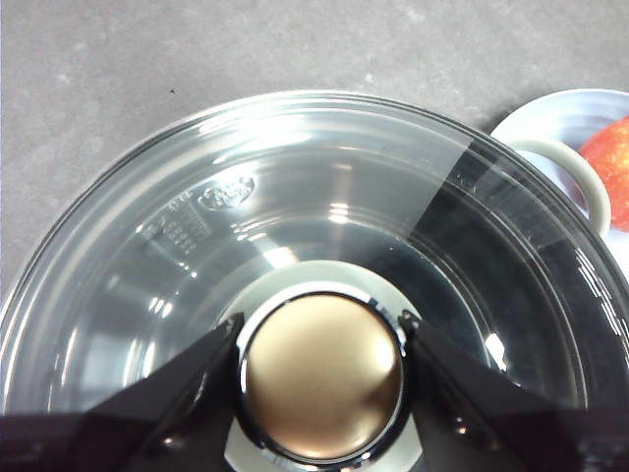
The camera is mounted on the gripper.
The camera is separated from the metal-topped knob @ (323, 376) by 10.5 centimetres.
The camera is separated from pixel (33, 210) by 33.8 centimetres.
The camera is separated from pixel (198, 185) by 17.5 centimetres.
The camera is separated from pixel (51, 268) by 16.1 centimetres.
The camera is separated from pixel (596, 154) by 30.1 centimetres.
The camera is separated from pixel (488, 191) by 17.5 centimetres.
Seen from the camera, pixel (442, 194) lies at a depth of 18.0 centimetres.
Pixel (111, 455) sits 6.2 centimetres from the camera.
